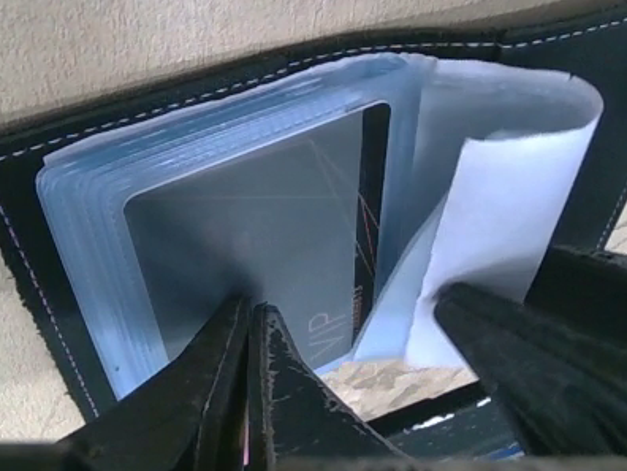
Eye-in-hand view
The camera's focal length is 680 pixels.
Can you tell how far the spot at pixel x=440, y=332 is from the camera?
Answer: Approx. 18.1 cm.
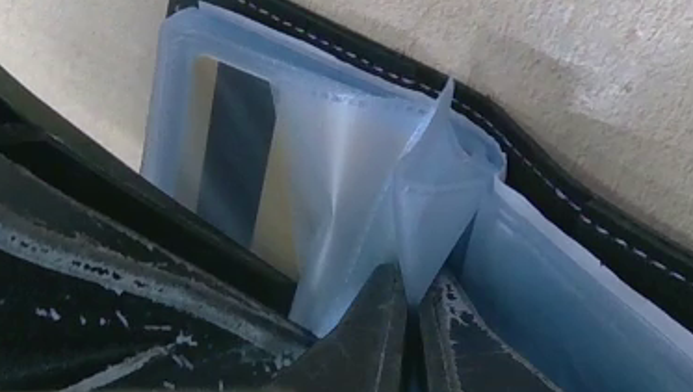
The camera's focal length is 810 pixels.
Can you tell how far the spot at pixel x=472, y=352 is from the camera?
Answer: Approx. 9.6 cm.
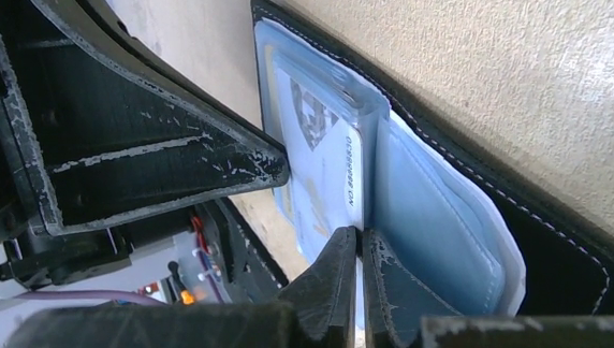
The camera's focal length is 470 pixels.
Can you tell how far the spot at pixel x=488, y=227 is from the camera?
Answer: Approx. 10.0 cm.
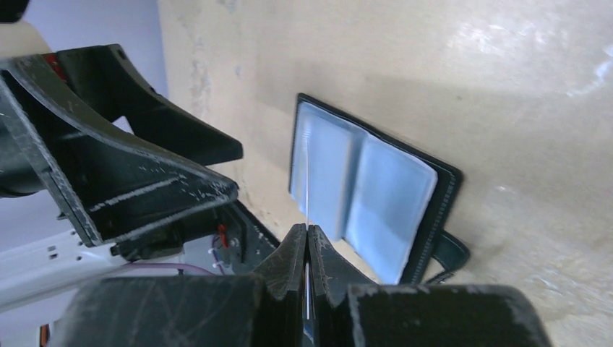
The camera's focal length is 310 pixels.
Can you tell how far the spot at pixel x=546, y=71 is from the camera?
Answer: Approx. 13.5 cm.
